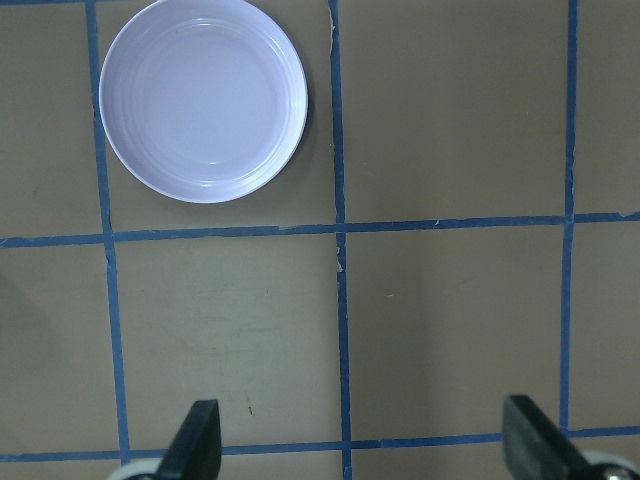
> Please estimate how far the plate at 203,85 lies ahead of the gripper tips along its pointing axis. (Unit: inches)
About 13.0 in along the axis.
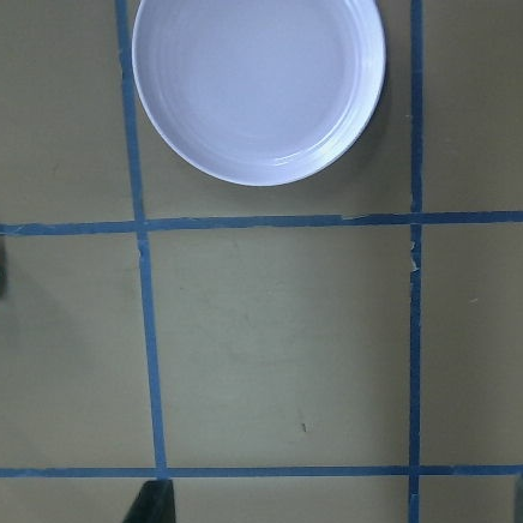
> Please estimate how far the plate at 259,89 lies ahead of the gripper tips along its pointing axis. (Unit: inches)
About 12.9 in along the axis.
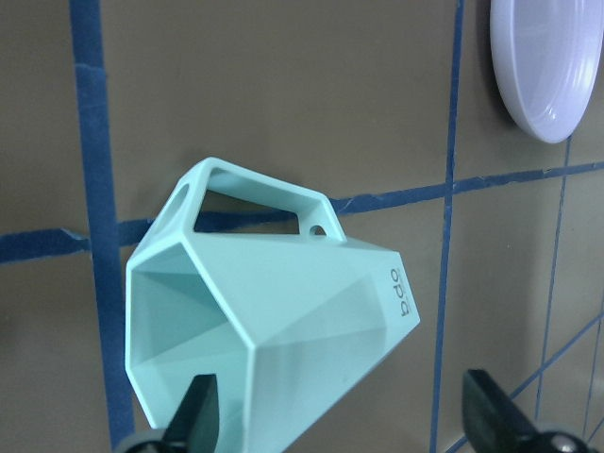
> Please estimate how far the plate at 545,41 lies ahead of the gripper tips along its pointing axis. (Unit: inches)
About 10.0 in along the axis.
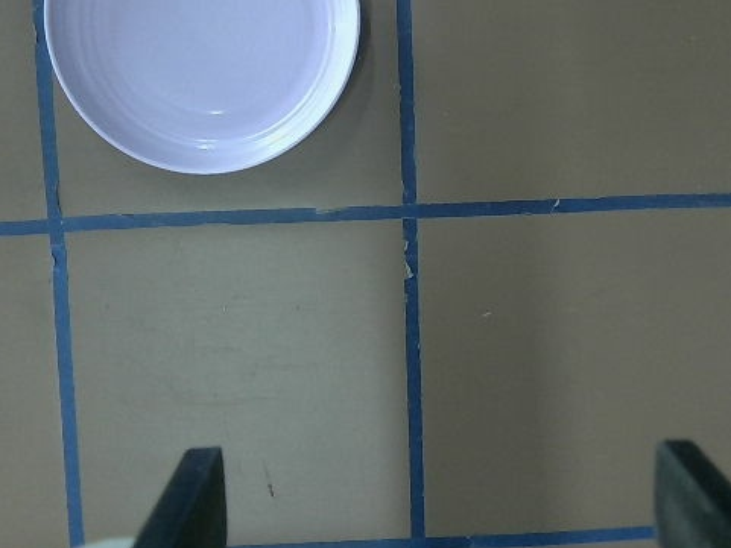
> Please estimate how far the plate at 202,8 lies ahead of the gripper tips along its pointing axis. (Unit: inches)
About 13.0 in along the axis.
